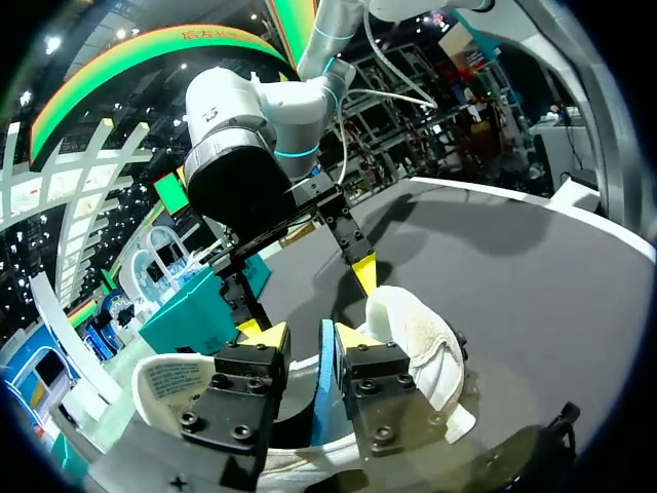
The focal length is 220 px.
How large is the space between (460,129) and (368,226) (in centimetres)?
253.9

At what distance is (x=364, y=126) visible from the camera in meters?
2.010

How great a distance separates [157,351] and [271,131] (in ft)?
2.006

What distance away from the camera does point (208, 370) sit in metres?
0.089

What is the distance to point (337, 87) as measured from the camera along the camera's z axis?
17.31 inches

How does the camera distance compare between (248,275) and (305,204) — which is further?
(248,275)

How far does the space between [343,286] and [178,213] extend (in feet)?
23.261

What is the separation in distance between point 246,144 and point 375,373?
140 mm

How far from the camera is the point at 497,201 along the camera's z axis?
299 millimetres

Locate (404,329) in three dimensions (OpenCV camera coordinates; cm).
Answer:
(3.7, 3.7, 8.6)

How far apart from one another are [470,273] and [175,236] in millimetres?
6933

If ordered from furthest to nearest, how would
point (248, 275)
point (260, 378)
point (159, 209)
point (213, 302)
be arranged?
point (159, 209) → point (248, 275) → point (213, 302) → point (260, 378)

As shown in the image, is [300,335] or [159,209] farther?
[159,209]

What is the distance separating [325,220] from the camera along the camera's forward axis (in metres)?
0.176

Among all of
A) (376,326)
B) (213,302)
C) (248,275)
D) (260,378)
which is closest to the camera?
(260,378)

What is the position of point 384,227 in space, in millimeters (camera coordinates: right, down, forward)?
(153, -45, 516)

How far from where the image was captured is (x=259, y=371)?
0.227 feet

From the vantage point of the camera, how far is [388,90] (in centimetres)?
181.0

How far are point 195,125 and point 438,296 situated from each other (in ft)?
1.108

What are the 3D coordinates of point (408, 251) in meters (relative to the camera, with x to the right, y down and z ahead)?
(0.150, 0.009, 0.357)

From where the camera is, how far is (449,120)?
1.990 m

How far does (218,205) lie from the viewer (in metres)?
0.144

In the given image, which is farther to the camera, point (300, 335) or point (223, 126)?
point (300, 335)
